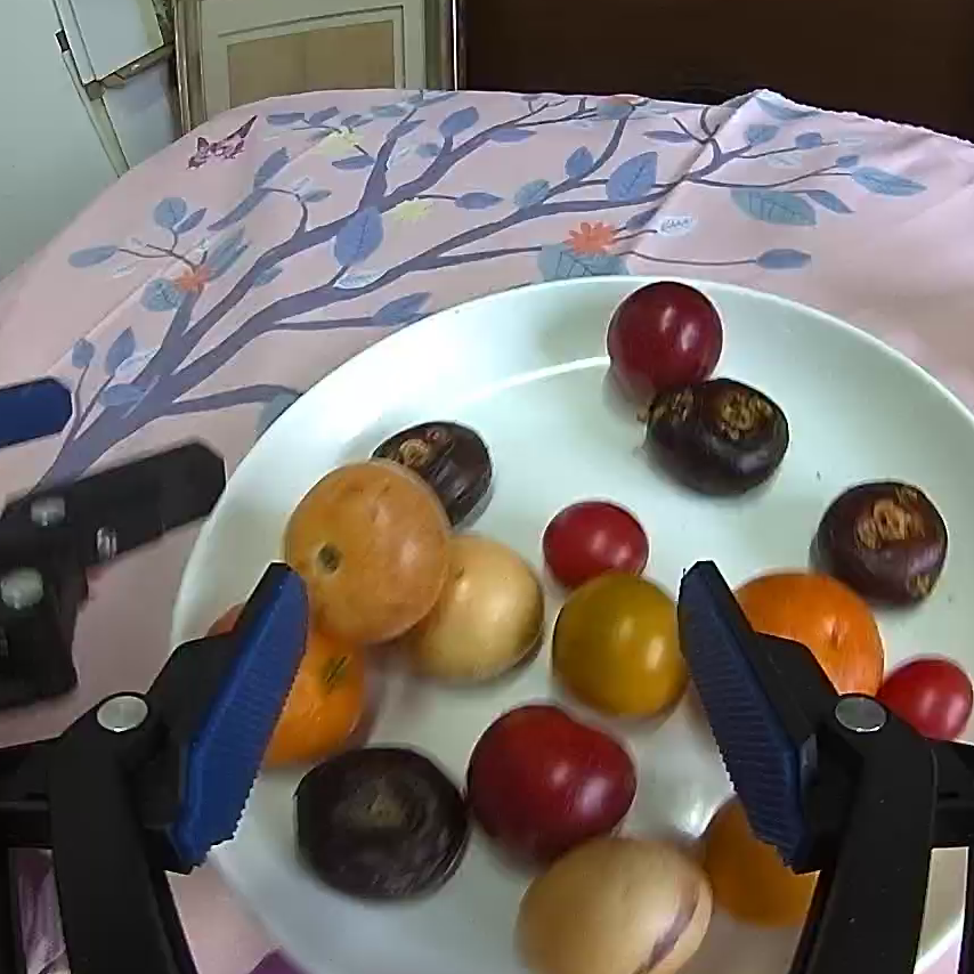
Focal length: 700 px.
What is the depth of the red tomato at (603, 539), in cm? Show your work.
Real size ~ 2.9 cm
Opposite edges: (543, 553), (643, 530)
Size in pixels = sqrt((643 - 543)**2 + (553 - 530)**2) = 103 px
Depth = focal length * real size / size in pixels = 700 * 2.9 / 103 = 19.7 cm
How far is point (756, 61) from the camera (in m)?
0.87
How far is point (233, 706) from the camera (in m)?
0.08
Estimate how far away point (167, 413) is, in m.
0.30
